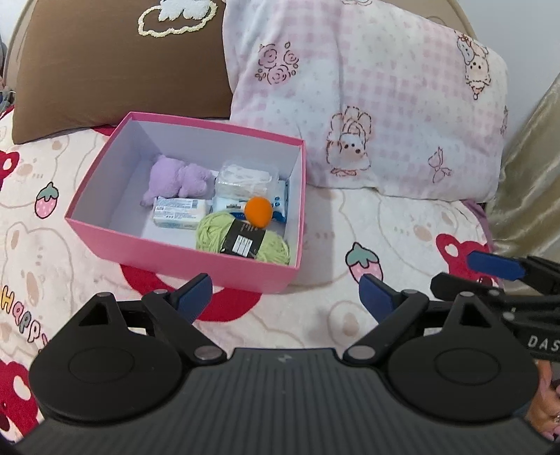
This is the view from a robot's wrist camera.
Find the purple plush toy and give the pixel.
(179, 179)
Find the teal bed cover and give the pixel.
No teal bed cover in view, so I can't say.
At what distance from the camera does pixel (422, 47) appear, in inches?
Approx. 12.4 in.
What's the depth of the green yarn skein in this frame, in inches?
Approx. 10.8 in.
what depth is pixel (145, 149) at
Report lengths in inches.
Approx. 14.2 in.
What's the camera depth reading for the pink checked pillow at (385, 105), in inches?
Approx. 14.5 in.
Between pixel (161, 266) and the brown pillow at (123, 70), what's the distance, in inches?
Approx. 13.5 in.
